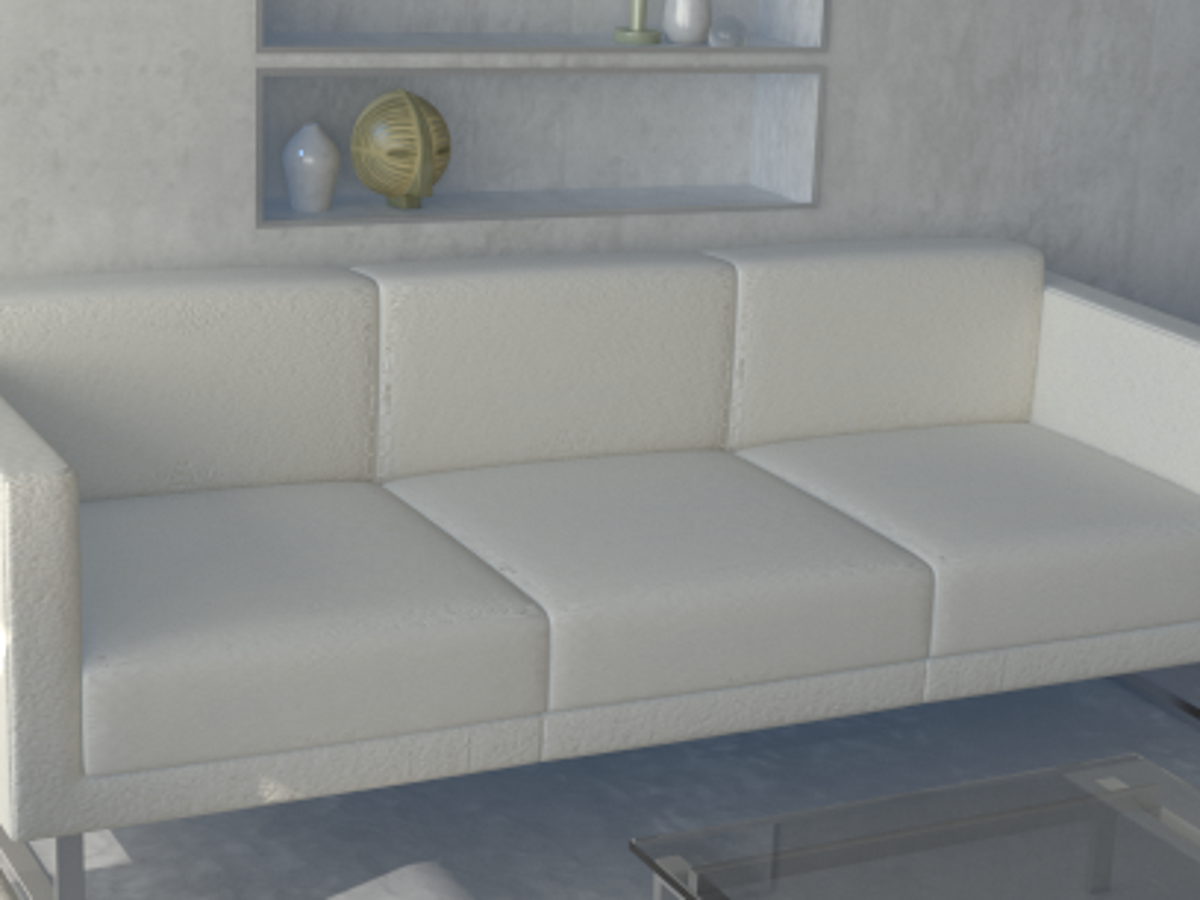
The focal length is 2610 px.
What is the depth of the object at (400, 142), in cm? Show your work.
Opposite edges: (431, 104), (369, 189)
True span ~ 16.0 cm
Span in the image = sqrt((431 - 369)**2 + (189 - 104)**2) = 105 px
Depth = focal length * true span / span in the image = 2610 * 16.0 / 105 = 397.7 cm
